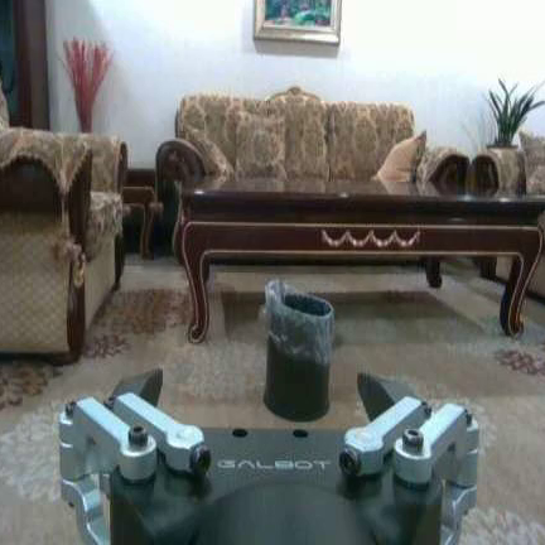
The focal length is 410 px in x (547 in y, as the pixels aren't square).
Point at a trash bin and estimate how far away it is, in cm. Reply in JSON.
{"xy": [298, 351], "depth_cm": 126.8}
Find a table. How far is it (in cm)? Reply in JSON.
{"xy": [361, 223], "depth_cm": 178.4}
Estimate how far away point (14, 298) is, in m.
1.491
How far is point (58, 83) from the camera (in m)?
3.501
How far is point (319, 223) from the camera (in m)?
1.769
